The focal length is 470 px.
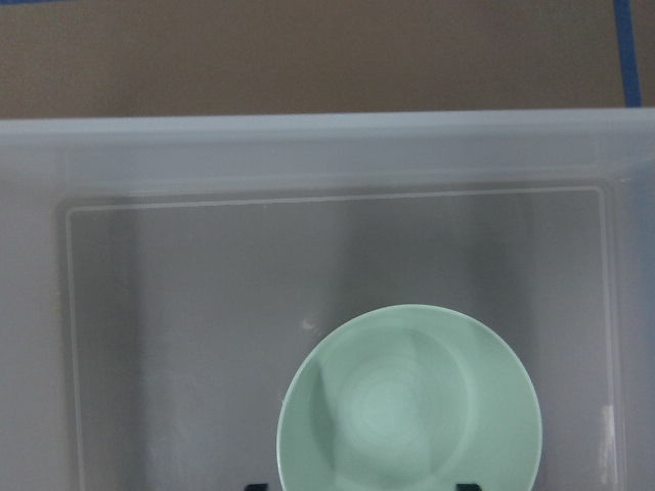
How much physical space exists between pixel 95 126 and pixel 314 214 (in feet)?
0.426

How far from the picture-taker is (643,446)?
266mm

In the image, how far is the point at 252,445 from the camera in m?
0.253

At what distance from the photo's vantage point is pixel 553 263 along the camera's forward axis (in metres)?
0.269

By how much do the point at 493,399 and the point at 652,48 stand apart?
225 mm

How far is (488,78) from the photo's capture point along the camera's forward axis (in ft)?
0.880

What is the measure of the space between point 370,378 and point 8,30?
0.859 feet

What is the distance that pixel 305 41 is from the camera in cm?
25.8

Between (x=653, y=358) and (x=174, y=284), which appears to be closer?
(x=174, y=284)

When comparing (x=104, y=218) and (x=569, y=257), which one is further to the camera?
(x=569, y=257)

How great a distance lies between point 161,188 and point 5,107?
0.291 ft

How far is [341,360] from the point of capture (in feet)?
0.829

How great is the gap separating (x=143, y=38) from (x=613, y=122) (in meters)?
0.223

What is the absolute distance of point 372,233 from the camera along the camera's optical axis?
0.850 feet

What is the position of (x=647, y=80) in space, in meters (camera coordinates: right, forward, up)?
(0.188, 0.278, 0.099)

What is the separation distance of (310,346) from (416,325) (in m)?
0.057

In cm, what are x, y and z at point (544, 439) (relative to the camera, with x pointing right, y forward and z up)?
(12.3, 26.8, -10.9)

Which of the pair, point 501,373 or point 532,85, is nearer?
point 501,373

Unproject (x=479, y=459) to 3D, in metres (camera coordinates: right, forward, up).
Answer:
(0.080, 0.249, -0.111)

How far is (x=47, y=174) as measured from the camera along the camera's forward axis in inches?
8.21

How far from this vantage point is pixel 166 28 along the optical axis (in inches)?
9.85
